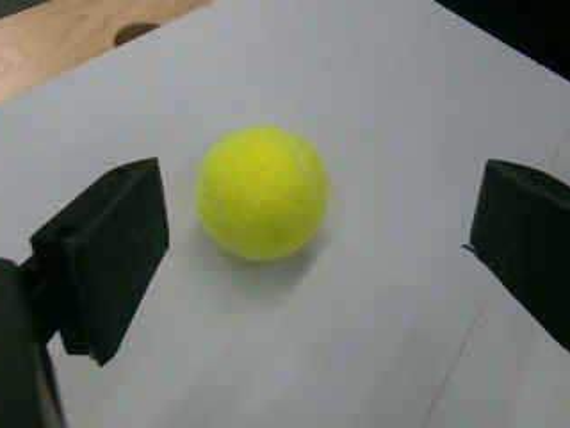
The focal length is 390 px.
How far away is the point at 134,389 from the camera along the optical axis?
0.173m

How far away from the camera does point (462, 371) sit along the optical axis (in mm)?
202

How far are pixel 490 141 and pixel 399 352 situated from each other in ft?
0.625

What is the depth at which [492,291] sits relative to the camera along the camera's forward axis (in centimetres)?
23.1

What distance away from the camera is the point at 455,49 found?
0.353 metres

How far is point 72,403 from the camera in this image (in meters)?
0.166

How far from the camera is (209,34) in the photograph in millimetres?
308

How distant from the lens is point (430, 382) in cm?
19.7

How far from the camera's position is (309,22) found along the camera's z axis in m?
0.338

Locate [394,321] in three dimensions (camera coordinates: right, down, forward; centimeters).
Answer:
(6.0, 5.9, 21.0)

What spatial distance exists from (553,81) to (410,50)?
140 millimetres

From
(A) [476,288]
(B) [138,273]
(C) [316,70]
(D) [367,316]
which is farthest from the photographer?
(C) [316,70]

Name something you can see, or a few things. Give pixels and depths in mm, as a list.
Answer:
- ball (262, 191): 167 mm

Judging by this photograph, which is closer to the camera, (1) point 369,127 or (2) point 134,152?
(2) point 134,152

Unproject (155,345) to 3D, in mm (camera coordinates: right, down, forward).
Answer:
(-61, 62, 184)

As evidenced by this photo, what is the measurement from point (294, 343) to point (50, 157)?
0.572 feet

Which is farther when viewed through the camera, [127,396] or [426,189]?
[426,189]

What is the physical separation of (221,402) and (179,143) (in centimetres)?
15.3
